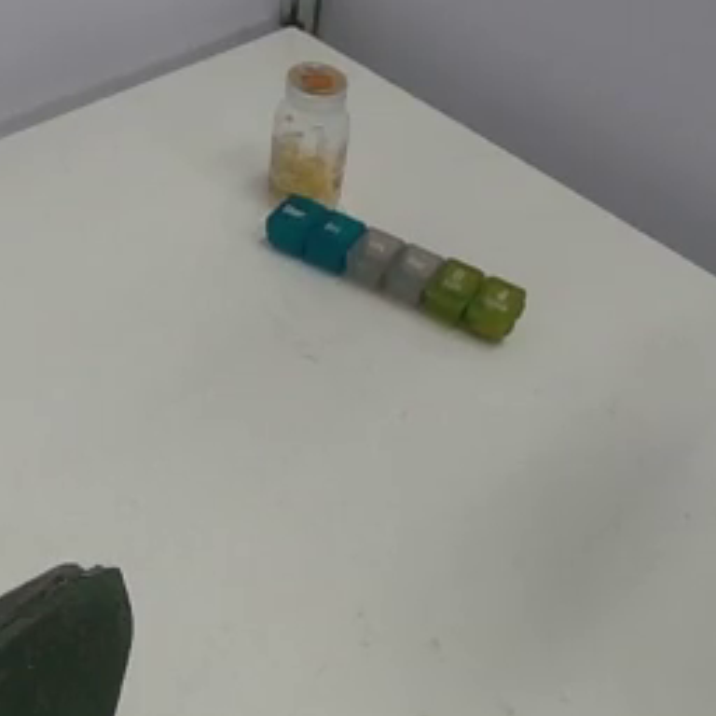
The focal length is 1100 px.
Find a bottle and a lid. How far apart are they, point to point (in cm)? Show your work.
Bottle: at (309, 152), depth ~ 71.8 cm
Lid: at (314, 79), depth ~ 69.8 cm
Offset in the image plane ~ 4.1 cm
Depth offset = 71.8 - 69.8 = 2.0 cm
Straight-line distance = sqrt(offset in the image plane**2 + depth offset**2) = sqrt(4.1**2 + 2.0**2) = 4.6 cm
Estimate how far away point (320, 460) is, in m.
0.611
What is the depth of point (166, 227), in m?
0.718
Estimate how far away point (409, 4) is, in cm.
89.2
